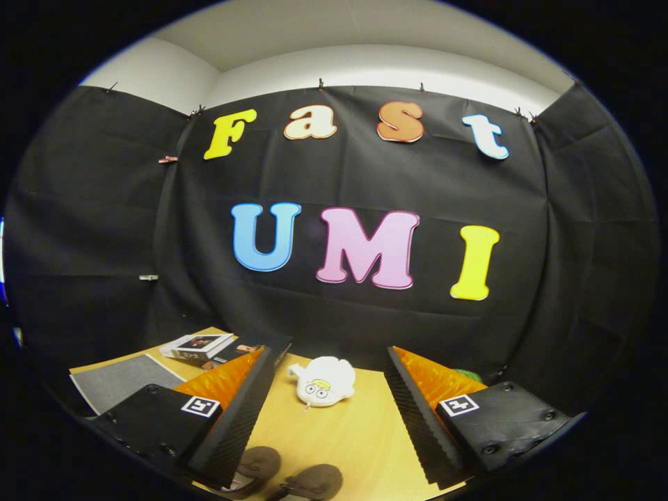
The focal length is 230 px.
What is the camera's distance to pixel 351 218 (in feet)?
2.80

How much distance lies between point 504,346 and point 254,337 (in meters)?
1.03

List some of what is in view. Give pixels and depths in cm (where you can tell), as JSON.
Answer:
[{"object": "white plush toy", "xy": [323, 381], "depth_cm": 49.6}, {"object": "wooden table", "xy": [363, 438]}, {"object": "grey mat", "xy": [120, 386]}]

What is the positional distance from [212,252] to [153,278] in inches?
18.57

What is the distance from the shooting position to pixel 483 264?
741 millimetres

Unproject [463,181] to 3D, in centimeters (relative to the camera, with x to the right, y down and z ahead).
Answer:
(50.2, -31.1, 75.1)

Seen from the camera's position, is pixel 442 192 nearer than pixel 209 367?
No

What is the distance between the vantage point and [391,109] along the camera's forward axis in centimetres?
80.1

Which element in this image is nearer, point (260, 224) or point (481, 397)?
point (481, 397)

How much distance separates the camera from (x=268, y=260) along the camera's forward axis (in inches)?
37.08

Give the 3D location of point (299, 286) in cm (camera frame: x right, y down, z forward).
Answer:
(-14.0, 16.6, 90.7)

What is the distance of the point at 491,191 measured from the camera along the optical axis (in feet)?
2.38

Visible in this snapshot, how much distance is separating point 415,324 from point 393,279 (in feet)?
0.74

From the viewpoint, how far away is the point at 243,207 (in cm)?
97.1

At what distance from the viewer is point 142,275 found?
0.94 metres

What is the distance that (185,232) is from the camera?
3.407ft

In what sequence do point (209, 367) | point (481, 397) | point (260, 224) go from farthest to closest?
point (260, 224)
point (209, 367)
point (481, 397)

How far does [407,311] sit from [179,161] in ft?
5.09
